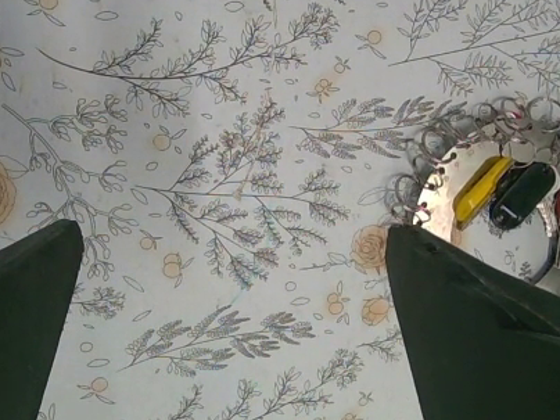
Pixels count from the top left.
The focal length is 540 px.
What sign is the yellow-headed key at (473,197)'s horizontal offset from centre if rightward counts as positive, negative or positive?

positive

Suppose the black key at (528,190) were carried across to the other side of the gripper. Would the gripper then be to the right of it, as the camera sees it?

yes

